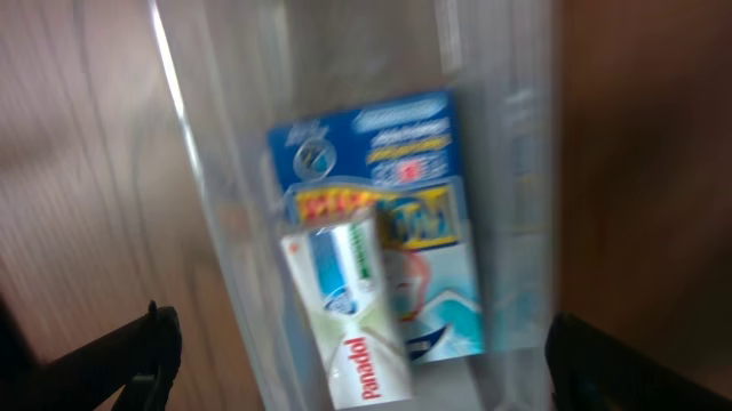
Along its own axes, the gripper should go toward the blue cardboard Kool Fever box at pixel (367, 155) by 2 millimetres to the right and 14 millimetres up.
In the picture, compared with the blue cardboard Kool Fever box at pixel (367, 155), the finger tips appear lower.
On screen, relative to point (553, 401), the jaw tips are higher.
